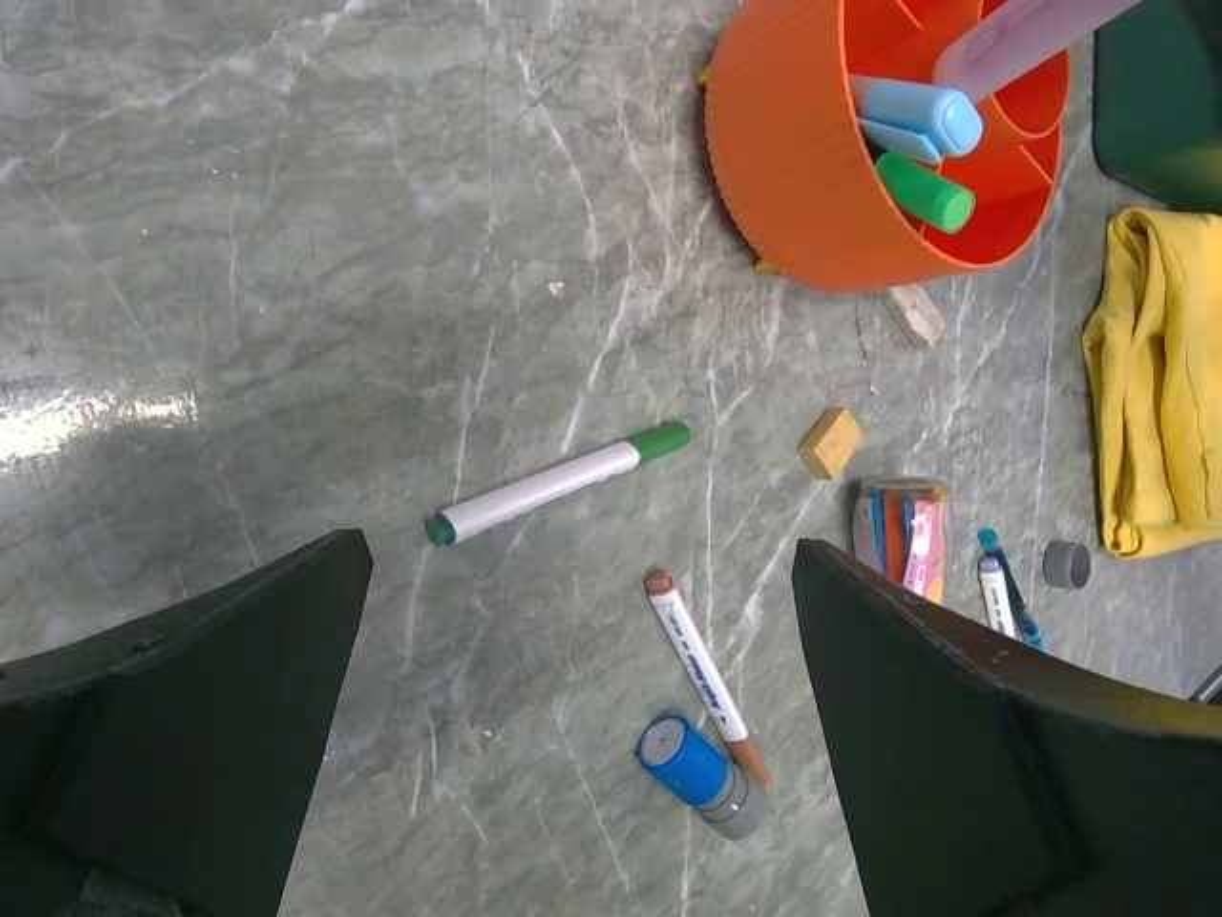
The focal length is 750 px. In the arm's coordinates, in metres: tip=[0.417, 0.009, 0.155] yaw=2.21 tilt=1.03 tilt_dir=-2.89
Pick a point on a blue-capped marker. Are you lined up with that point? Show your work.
Blue-capped marker: pixel (927, 123)
Where the gripper would land if it went straight down: (386, 522)
Offset right in the image: about 0.132 m
Offset up in the image: about 0.129 m
Image right, in the arm's axes = (cos(yaw), sin(yaw)) = (cos(2.21), sin(2.21)) = (-0.597, 0.803)
Image up, in the arm's axes = (-sin(yaw), cos(yaw)) = (-0.803, -0.597)
Move = offset right * image right + offset up * image up = 0.132 * (-0.597, 0.803) + 0.129 * (-0.803, -0.597) = (-0.182, 0.029) m
Target = tip + move = (0.417, 0.009) + (-0.182, 0.029) = (0.235, 0.038) m
Distance to move = sqrt((-0.182)^2 + 0.029^2) = 0.184 m
Lined up (within 0.02 m)? 0.184 >= 0.02, so no
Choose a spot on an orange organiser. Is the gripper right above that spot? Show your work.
Orange organiser: pixel (808, 201)
Where the gripper would land if it went straight down: (386, 522)
Offset right in the image: about 0.144 m
Offset up in the image: about 0.127 m
Image right, in the arm's axes = (cos(yaw), sin(yaw)) = (cos(2.21), sin(2.21)) = (-0.597, 0.803)
Image up, in the arm's axes = (-sin(yaw), cos(yaw)) = (-0.803, -0.597)
Move = offset right * image right + offset up * image up = 0.144 * (-0.597, 0.803) + 0.127 * (-0.803, -0.597) = (-0.188, 0.040) m
Target = tip + move = (0.417, 0.009) + (-0.188, 0.040) = (0.229, 0.049) m
Distance to move = sqrt((-0.188)^2 + 0.040^2) = 0.192 m
Lined up (within 0.02 m)? 0.192 >= 0.02, so no
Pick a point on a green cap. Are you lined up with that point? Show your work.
Green cap: pixel (927, 195)
Where the gripper would land if it went straight down: (386, 522)
Offset right in the image: about 0.157 m
Offset up in the image: about 0.117 m
Image right, in the arm's axes = (cos(yaw), sin(yaw)) = (cos(2.21), sin(2.21)) = (-0.597, 0.803)
Image up, in the arm's axes = (-sin(yaw), cos(yaw)) = (-0.803, -0.597)
Move = offset right * image right + offset up * image up = 0.157 * (-0.597, 0.803) + 0.117 * (-0.803, -0.597) = (-0.188, 0.056) m
Target = tip + move = (0.417, 0.009) + (-0.188, 0.056) = (0.229, 0.065) m
Distance to move = sqrt((-0.188)^2 + 0.056^2) = 0.196 m
Lined up (within 0.02 m)? 0.196 >= 0.02, so no
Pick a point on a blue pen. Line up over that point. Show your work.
Blue pen: pixel (990, 539)
Where the gripper would land if it went straight down: (386, 522)
Offset right in the image: about 0.375 m
Offset up in the image: about -0.017 m
Image right, in the arm's axes = (cos(yaw), sin(yaw)) = (cos(2.21), sin(2.21)) = (-0.597, 0.803)
Image up, in the arm's axes = (-sin(yaw), cos(yaw)) = (-0.803, -0.597)
Move = offset right * image right + offset up * image up = 0.375 * (-0.597, 0.803) + (-0.017) * (-0.803, -0.597) = (-0.210, 0.311) m
Target = tip + move = (0.417, 0.009) + (-0.210, 0.311) = (0.207, 0.320) m
Distance to move = sqrt((-0.210)^2 + 0.311^2) = 0.375 m
Lined up before the move (within 0.02 m)? 0.375 >= 0.02, so no
